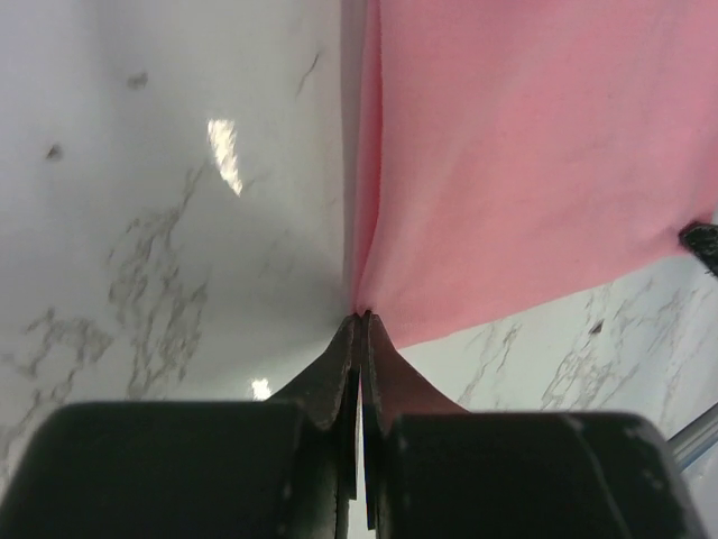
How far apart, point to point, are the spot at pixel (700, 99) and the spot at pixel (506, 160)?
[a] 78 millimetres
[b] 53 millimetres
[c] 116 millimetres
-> [c] 116 millimetres
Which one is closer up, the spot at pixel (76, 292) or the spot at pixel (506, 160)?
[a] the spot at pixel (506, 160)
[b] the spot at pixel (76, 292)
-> [b] the spot at pixel (76, 292)
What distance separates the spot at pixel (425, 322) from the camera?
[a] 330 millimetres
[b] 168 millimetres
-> [b] 168 millimetres
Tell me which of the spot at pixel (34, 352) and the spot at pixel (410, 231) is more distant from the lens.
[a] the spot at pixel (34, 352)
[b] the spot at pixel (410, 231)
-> [b] the spot at pixel (410, 231)
